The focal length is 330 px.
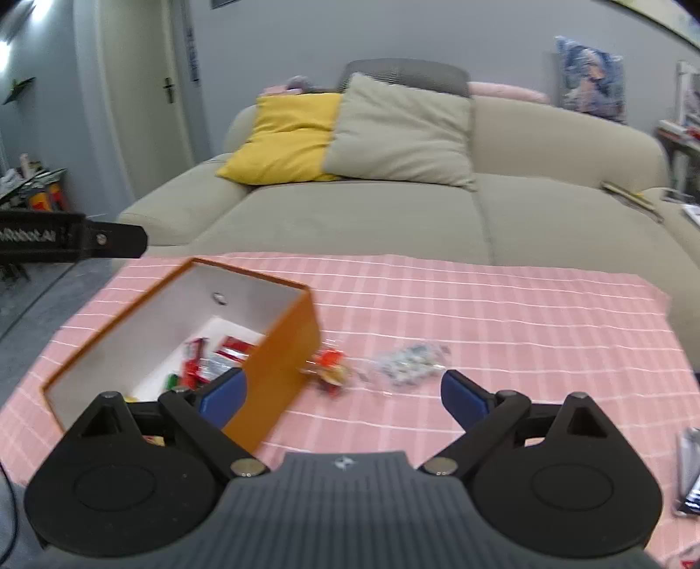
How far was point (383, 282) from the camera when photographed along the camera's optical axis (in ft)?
1.801

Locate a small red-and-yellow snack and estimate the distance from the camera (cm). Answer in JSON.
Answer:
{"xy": [330, 366], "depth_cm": 36.0}

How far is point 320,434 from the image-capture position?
336 millimetres

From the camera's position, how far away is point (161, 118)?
7.109 feet

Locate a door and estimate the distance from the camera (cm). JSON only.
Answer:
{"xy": [131, 109], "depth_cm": 181.9}

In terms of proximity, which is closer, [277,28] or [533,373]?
[533,373]

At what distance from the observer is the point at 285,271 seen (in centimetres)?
59.8

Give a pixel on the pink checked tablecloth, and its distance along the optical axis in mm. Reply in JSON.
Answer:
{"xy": [502, 315], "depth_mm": 456}

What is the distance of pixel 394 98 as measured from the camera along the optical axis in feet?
3.021

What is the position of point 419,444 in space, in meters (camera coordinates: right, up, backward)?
(0.078, -0.157, -0.316)

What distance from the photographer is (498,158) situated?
1002 millimetres

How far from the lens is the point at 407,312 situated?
481 mm

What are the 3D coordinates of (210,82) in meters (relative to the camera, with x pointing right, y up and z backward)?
(-0.681, 1.074, -1.290)

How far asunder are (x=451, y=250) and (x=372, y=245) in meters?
0.161

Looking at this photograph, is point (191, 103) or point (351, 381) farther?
point (191, 103)

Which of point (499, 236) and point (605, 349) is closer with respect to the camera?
point (605, 349)

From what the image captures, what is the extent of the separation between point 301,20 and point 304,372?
1459mm

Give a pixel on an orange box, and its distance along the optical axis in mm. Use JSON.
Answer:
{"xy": [280, 350], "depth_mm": 320}

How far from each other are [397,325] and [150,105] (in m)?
2.789

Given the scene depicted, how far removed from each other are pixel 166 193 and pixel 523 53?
146.0 centimetres

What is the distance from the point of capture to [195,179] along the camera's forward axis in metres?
0.973
